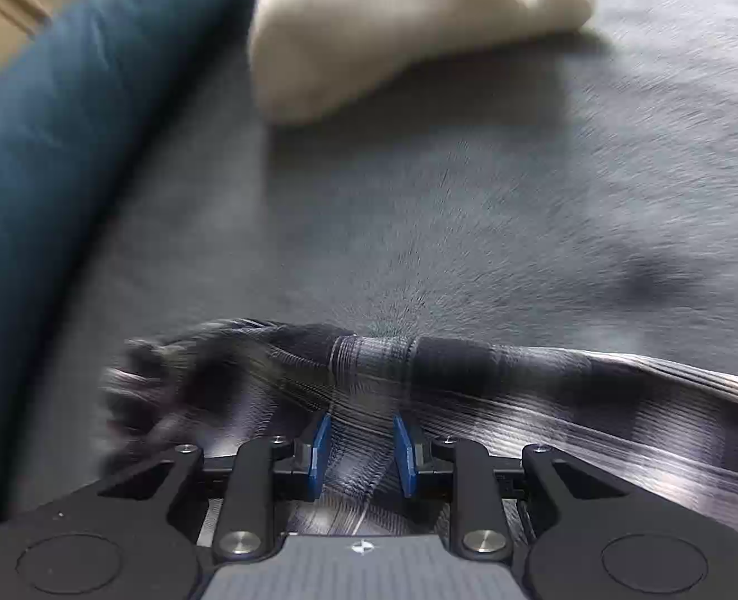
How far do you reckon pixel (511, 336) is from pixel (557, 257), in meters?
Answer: 0.043 meters
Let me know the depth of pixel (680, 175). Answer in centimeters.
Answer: 15.7 centimeters
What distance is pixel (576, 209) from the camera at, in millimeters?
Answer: 176 millimeters
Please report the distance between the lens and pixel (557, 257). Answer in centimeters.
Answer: 17.3 centimeters
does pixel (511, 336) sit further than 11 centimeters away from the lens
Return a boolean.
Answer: true
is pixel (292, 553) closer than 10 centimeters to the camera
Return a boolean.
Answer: true
